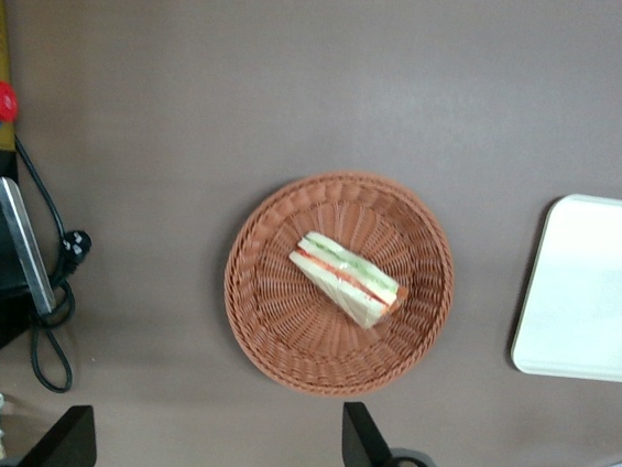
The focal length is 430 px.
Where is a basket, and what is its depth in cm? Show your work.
Pixel: (290, 329)
Opposite edges: (225, 284), (453, 284)
Size in pixels = 453 - 225 = 228 px
Actual size ≈ 29.3 cm
Distance from the camera = focal length * actual size / size in pixels = 430 * 29.3 / 228 = 55.3 cm
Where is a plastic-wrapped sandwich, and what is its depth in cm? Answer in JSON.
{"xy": [353, 282], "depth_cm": 49.2}
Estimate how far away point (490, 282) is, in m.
0.613
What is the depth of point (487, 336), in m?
0.632
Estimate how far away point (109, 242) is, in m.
0.562
